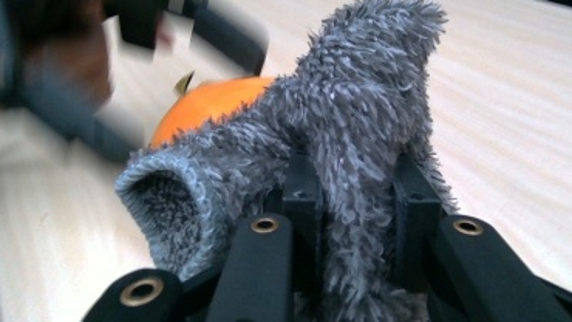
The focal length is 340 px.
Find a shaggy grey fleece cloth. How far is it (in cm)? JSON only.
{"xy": [343, 110], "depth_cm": 8.2}
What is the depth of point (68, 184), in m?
0.254
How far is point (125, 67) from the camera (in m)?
0.373
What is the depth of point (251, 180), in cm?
8.7
